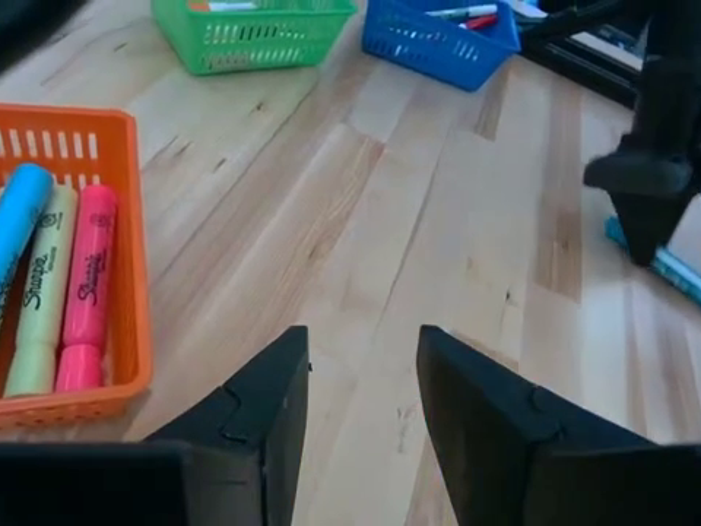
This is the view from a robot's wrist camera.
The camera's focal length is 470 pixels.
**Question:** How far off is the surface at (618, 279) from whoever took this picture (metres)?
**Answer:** ~0.379 metres

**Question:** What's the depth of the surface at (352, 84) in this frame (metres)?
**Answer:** ~0.429 metres

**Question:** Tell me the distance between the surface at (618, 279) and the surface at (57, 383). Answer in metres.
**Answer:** ~0.383 metres

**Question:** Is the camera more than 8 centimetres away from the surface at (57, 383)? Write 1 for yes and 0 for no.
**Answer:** 1

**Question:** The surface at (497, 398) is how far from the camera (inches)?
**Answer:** ~2.8 inches

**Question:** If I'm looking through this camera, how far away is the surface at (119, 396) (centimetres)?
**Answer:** ~15.5 centimetres

